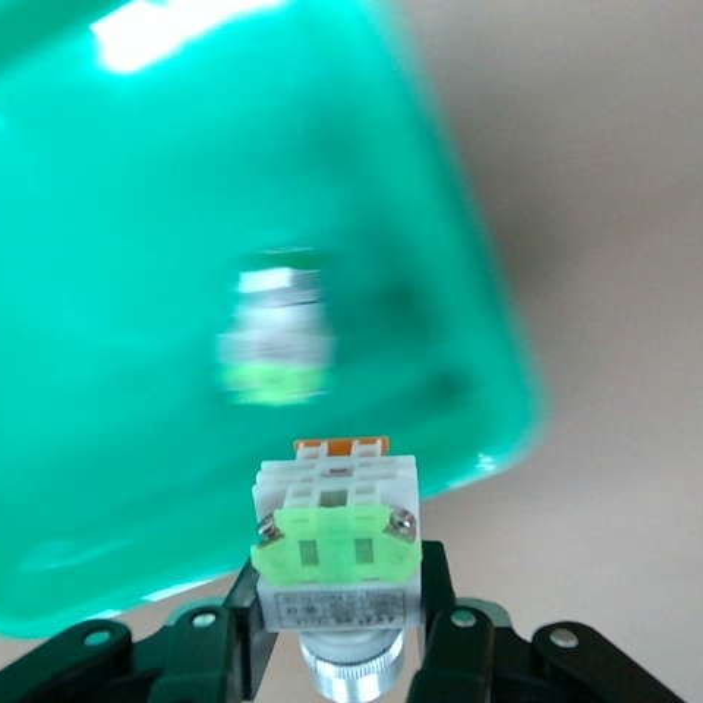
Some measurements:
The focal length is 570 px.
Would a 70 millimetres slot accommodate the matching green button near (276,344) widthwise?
Yep.

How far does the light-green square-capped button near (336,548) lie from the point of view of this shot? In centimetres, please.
11.2 centimetres.

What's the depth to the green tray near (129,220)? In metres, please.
0.239 metres.

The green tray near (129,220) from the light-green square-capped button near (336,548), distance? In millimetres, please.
187 millimetres.

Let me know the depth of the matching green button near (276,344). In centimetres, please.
26.6 centimetres.

